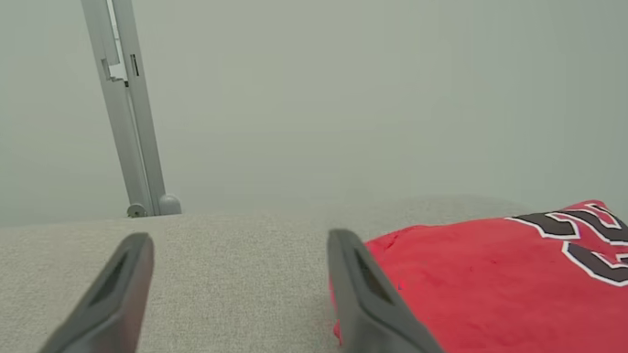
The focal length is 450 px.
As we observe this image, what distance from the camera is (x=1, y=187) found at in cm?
74.2

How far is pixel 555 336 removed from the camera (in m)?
0.243

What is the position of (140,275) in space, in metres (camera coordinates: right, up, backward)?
(-0.037, -0.022, -0.092)

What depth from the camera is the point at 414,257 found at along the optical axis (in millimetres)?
307

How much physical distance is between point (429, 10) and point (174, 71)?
0.407 meters

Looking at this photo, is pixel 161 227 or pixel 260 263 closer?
pixel 260 263

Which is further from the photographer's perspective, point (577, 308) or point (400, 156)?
point (400, 156)

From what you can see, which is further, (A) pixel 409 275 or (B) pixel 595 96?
(B) pixel 595 96

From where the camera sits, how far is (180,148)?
2.566 feet

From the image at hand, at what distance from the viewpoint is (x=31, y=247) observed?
1.404 feet

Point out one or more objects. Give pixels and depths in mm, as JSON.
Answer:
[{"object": "garment", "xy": [534, 319], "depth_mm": 253}]

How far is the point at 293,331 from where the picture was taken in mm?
321

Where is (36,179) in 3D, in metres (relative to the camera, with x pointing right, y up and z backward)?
(-0.502, -0.003, -0.748)

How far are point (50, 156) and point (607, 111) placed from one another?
957 millimetres

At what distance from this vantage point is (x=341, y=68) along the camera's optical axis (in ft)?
2.513

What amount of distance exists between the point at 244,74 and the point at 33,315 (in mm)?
520

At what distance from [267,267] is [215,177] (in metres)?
0.449

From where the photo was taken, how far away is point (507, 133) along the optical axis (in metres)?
0.854
